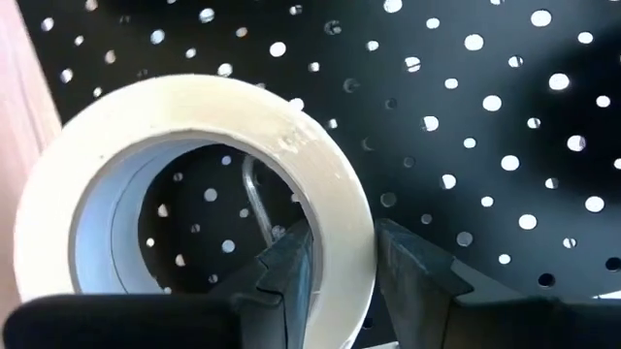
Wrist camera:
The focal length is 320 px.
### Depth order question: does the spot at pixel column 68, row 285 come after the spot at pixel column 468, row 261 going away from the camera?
No.

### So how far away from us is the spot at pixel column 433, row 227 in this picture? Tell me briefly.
It's 130 millimetres away.

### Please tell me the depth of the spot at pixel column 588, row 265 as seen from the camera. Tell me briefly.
124 millimetres, roughly.

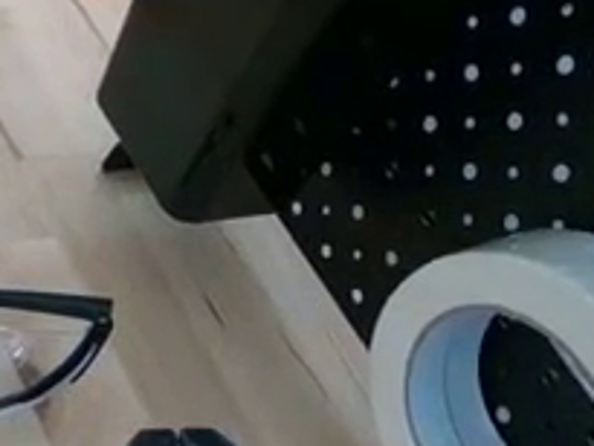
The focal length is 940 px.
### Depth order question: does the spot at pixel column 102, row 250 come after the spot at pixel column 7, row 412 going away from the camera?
Yes.

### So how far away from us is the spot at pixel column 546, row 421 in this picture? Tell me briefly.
It's 338 millimetres away.

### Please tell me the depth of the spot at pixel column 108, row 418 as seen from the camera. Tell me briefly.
356 millimetres, roughly.

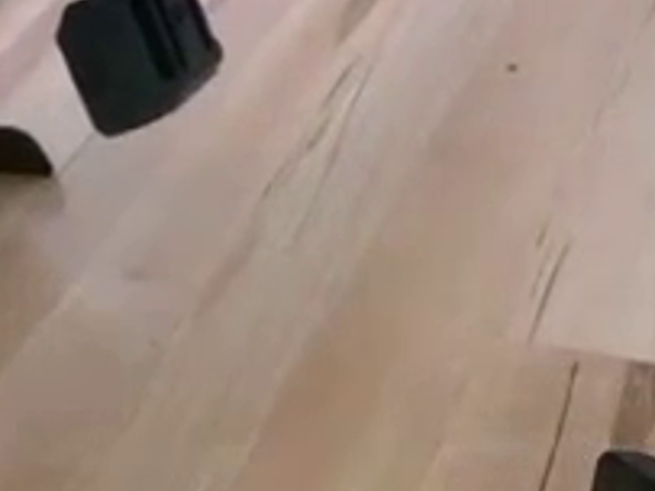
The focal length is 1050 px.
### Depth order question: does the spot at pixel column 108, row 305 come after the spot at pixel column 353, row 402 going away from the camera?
Yes.

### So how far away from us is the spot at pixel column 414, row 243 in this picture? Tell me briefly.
It's 306 millimetres away.

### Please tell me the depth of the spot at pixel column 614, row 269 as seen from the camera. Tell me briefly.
283 millimetres, roughly.

